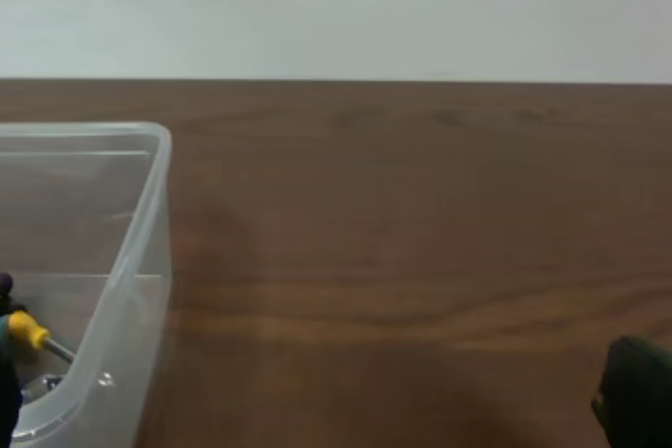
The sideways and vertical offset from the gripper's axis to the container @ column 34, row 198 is 15.5 centimetres to the left and 9.0 centimetres down.
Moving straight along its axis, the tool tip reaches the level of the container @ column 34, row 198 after 23.5 centimetres.
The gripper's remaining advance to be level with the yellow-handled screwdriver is 17.6 centimetres.
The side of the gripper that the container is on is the left.
